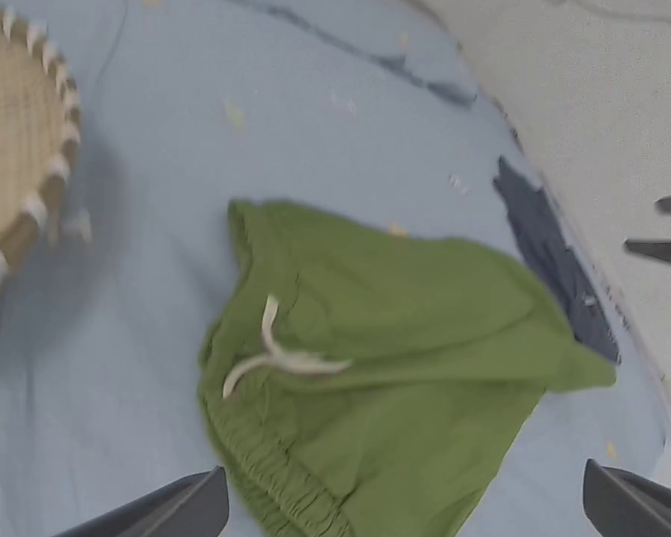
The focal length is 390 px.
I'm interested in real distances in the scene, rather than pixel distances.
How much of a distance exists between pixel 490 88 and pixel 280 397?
134.9cm

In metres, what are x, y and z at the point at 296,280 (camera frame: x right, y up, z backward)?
(-0.026, -0.007, -0.256)

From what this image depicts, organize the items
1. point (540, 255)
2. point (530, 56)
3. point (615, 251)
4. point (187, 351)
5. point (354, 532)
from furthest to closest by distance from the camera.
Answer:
1. point (530, 56)
2. point (615, 251)
3. point (540, 255)
4. point (187, 351)
5. point (354, 532)

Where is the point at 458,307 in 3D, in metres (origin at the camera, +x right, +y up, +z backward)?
(0.106, -0.034, -0.326)

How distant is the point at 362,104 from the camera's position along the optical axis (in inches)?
23.00

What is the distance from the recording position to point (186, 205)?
0.999 feet

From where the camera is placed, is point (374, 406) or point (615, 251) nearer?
point (374, 406)

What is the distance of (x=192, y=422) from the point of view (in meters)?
0.221

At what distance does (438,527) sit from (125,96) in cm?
44.2

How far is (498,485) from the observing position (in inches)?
12.16

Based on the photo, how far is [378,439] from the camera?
248 mm

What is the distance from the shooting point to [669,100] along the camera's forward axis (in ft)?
2.367

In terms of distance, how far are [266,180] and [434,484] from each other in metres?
0.301

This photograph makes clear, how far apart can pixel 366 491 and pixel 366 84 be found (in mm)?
626

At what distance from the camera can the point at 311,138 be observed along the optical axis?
45.3 cm

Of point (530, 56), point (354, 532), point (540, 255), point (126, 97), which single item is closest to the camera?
point (354, 532)

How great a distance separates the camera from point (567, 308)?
0.588 metres

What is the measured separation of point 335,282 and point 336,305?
0.035 metres

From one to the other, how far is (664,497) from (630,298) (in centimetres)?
99.2

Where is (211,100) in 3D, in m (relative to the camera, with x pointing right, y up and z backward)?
(-0.134, 0.175, -0.391)

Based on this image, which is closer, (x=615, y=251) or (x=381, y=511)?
(x=381, y=511)

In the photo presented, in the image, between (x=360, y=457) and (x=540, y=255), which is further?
(x=540, y=255)

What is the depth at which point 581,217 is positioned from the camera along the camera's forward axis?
36.30 inches
